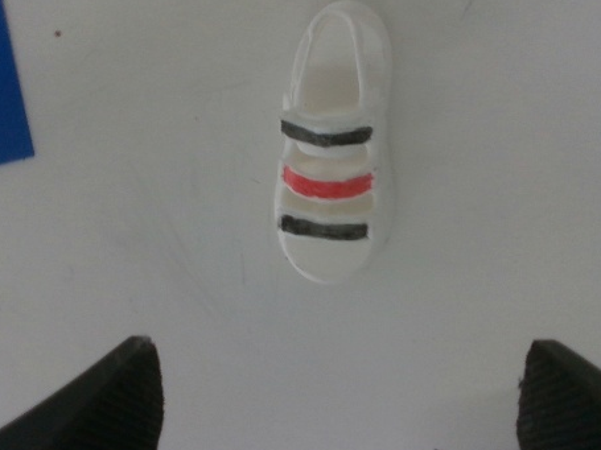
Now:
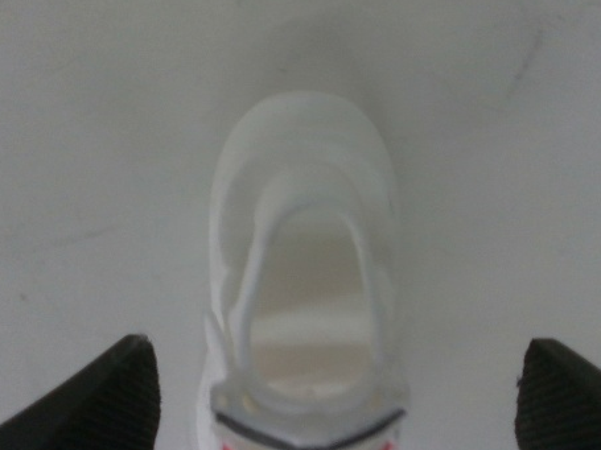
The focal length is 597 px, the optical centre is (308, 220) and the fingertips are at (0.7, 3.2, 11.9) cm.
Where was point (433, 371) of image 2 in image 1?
[418, 185]
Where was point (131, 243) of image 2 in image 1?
[254, 91]
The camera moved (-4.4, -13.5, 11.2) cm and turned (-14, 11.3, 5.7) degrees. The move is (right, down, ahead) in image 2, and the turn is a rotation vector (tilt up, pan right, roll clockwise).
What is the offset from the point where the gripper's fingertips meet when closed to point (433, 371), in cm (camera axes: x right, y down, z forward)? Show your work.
Same point in image 1: (418, 185)
Lens distortion: small
Corrected for the turn = (418, 185) rotated by (14, -11.3, -5.7) degrees = (289, 30)
Disparity in y = 30 - 371 = -341 px
Pixels from centre = 30 - 220 = -190 px
Depth = (focal length * move down - pixels from centre * move ahead) / disparity = (597 * (-13.5) - (-190) * 11.2) / (-341) = (-8059.5 - (-2128)) / (-341) = -5931.5 / (-341) = 17.4 cm
Right of the camera = (x - centre x) * depth / focal length = (433 - 308) * 17.4 / 597 = 3.6 cm
Down from the camera = (y - centre y) * depth / focal length = (371 - 220) * 17.4 / 597 = 4.4 cm
Offset = (right, down, depth) - fingertips = (3.6, 4.4, 17.4) - (0.7, 3.2, 11.9) = (2.9, 1.2, 5.5) cm
Would closing now pinch that exact spot? no
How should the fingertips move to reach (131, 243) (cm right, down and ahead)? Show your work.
Same point in image 1: (254, 91)
Lens distortion: small
Corrected for the turn = (254, 91) rotated by (14, -11.3, -5.7) degrees = (98, -70)
Disparity in y = -70 - 243 = -313 px
Pixels from centre = -70 - 220 = -290 px
Depth = (focal length * move down - pixels from centre * move ahead) / disparity = (597 * (-13.5) - (-290) * 11.2) / (-313) = (-8059.5 - (-3248)) / (-313) = -4811.5 / (-313) = 15.4 cm
Right of the camera = (x - centre x) * depth / focal length = (131 - 308) * 15.4 / 597 = -4.6 cm
Down from the camera = (y - centre y) * depth / focal length = (243 - 220) * 15.4 / 597 = 0.6 cm
Offset = (right, down, depth) - fingertips = (-4.6, 0.6, 15.4) - (0.7, 3.2, 11.9) = (-5.3, -2.6, 3.5) cm
Would closing now pinch that exact spot? no
